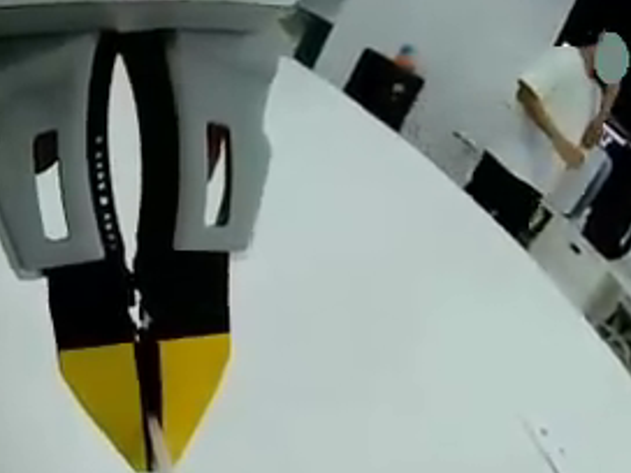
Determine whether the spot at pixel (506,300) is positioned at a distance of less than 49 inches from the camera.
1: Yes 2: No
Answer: 1
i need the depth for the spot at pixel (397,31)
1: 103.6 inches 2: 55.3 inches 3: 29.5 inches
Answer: 1
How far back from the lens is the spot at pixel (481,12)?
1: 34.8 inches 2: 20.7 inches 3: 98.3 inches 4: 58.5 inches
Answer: 3
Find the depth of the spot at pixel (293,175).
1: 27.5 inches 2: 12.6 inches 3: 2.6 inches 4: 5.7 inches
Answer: 1
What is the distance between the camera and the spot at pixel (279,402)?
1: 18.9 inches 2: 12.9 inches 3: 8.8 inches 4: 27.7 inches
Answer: 2
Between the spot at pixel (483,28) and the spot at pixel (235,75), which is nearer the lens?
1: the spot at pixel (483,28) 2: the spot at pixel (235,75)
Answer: 2
